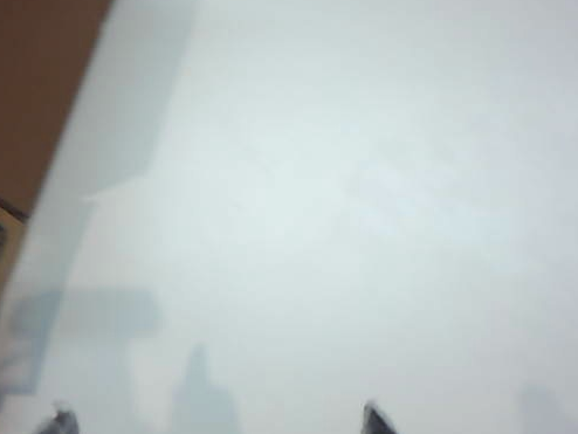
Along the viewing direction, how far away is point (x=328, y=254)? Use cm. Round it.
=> ~34 centimeters
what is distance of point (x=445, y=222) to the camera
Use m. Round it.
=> ~0.34 meters
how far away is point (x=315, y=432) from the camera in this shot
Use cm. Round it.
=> ~30 centimeters
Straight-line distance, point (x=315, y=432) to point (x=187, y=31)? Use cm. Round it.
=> ~32 centimeters
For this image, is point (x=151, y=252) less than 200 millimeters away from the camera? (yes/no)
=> No
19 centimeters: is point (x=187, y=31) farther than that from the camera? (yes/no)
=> Yes
